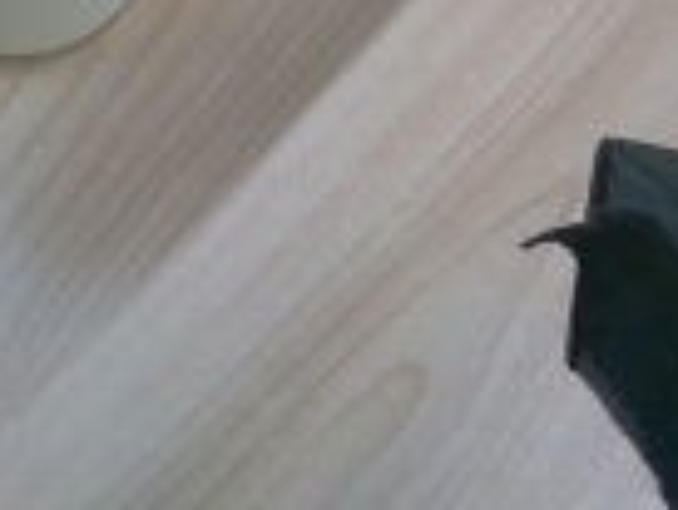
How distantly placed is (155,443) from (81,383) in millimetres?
17

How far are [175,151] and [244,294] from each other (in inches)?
1.24

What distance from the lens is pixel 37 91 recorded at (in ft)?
0.67

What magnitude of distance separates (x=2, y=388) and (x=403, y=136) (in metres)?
0.09

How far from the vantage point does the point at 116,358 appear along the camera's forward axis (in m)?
0.19

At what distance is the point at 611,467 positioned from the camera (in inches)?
7.66

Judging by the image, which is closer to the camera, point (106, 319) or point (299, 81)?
point (106, 319)

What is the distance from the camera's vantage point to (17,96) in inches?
8.00

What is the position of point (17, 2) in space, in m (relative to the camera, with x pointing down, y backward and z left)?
(-0.044, -0.182, 0.056)

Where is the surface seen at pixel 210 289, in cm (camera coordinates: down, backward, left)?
(0.6, -19.5, 2.4)

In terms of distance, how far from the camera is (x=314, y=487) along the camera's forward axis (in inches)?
7.29

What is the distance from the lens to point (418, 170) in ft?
0.69

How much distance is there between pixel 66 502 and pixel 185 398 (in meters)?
0.03

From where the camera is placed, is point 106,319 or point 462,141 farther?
point 462,141

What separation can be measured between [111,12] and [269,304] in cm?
6.5

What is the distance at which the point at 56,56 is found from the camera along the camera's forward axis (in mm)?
207

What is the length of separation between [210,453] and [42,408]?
30mm

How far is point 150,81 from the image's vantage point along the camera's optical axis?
209 millimetres

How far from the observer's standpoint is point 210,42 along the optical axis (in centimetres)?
21.4

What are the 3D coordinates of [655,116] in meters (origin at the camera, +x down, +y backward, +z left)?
(-0.027, -0.222, -0.061)
